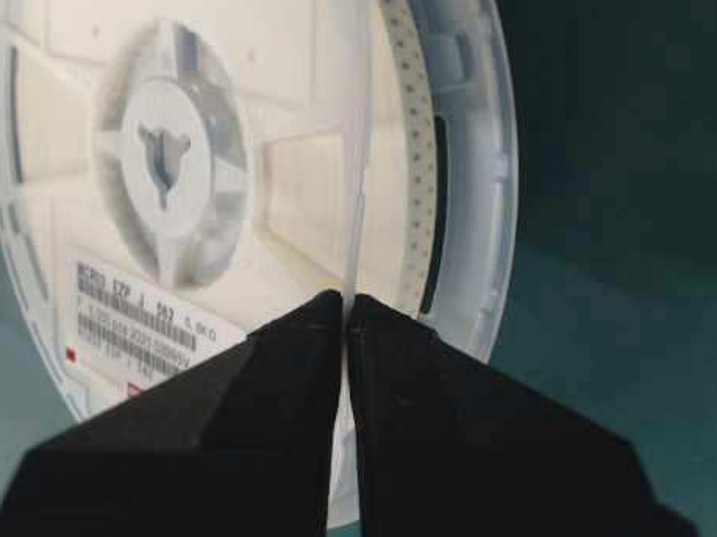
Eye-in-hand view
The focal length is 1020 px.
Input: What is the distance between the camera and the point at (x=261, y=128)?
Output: Roughly 18.7 cm.
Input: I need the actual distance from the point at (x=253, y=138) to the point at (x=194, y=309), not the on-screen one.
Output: Approximately 4.4 cm.
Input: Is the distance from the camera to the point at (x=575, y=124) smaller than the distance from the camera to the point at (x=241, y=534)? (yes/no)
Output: no
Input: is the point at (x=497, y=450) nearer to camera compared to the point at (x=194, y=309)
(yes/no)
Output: yes
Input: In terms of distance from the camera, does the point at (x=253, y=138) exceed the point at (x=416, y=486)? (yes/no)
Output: yes
